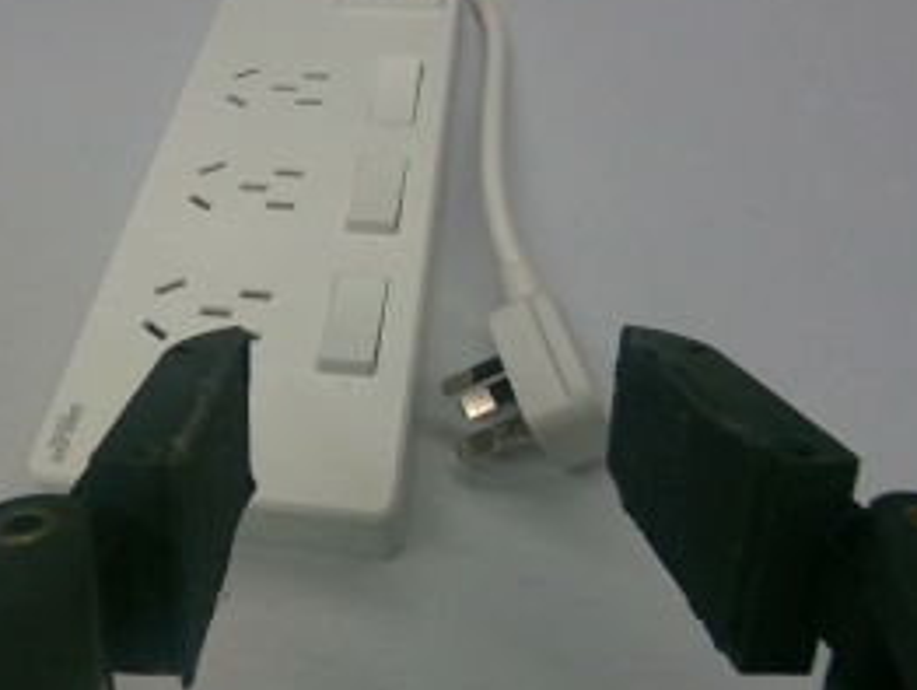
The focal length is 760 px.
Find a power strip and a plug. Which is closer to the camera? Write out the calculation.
Power strip: at (274, 243), depth ≈ 20.5 cm
Plug: at (530, 380), depth ≈ 16.8 cm
Compare the depths: 16.8 < 20.5
Answer: plug
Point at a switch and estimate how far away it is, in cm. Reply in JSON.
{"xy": [355, 306], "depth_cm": 19.0}
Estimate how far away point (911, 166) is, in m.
0.236
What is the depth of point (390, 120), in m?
0.229
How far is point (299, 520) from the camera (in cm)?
16.8
